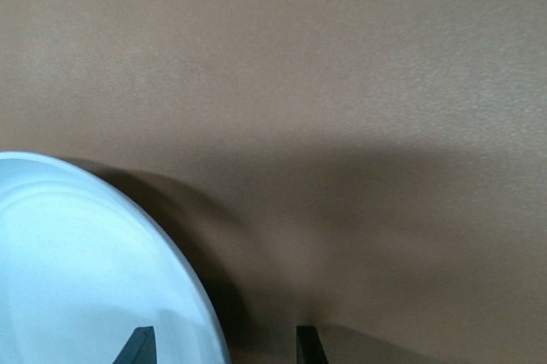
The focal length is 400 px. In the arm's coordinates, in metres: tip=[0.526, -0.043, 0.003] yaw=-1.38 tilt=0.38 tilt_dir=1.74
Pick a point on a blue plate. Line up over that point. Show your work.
Blue plate: pixel (43, 279)
Spot straight below the gripper: (237, 332)
Gap right in the image ~ -0.106 m
Gap up in the image ~ 0.014 m
Image right, in the arm's axes = (cos(yaw), sin(yaw)) = (cos(-1.38), sin(-1.38)) = (0.190, -0.982)
Image up, in the arm's axes = (-sin(yaw), cos(yaw)) = (0.982, 0.190)
Move = gap right * image right + gap up * image up = -0.106 * (0.190, -0.982) + 0.014 * (0.982, 0.190) = (-0.006, 0.107) m
Goal = tip + move = (0.526, -0.043) + (-0.006, 0.107) = (0.520, 0.064) m
Length of the move = sqrt((-0.006)**2 + 0.107**2) = 0.107 m
Lined up before moving (within 0.02 m)? 0.107 >= 0.02, so no
